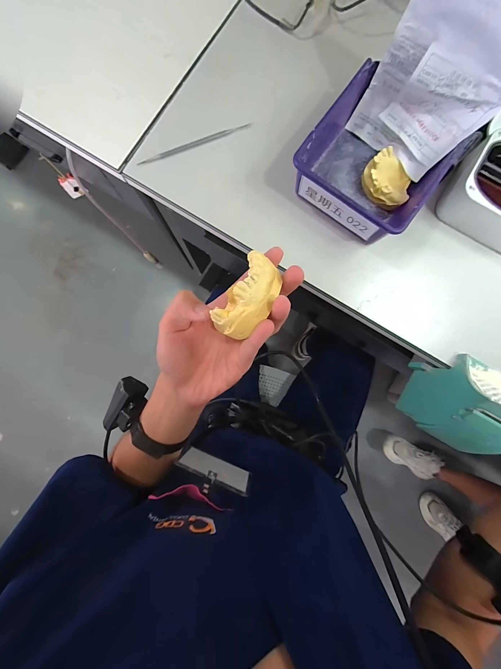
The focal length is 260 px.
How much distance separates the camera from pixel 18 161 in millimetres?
1201

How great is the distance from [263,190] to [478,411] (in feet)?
1.254

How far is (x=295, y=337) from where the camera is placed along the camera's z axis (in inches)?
48.08

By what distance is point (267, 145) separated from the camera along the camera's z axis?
0.371 m

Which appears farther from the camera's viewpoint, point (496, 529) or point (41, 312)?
point (41, 312)

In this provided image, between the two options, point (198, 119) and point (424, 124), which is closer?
point (424, 124)

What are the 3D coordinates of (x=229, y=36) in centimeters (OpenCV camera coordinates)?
(-3.1, -45.2, 39.3)

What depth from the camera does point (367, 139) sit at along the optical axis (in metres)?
0.369

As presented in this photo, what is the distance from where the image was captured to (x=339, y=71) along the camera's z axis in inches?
15.05

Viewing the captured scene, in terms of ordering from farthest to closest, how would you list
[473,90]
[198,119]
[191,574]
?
[198,119]
[473,90]
[191,574]

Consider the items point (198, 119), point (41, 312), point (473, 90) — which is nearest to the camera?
point (473, 90)

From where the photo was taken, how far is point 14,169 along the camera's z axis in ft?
3.972

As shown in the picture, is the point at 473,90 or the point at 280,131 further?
the point at 280,131

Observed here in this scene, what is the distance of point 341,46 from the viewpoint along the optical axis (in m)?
0.390

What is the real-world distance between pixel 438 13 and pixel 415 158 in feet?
0.411

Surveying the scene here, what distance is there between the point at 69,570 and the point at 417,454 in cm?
125.9

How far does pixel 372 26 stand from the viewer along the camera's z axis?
38.8 cm

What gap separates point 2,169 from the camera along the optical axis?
4.234 ft

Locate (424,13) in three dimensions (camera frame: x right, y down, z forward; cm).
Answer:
(18.1, -33.3, 27.0)

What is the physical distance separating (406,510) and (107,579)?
1439mm

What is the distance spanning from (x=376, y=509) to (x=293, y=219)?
1.409 m

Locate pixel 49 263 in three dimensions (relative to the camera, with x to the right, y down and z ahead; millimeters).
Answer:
(-953, -338, 1228)

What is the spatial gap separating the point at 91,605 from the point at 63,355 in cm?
143.7
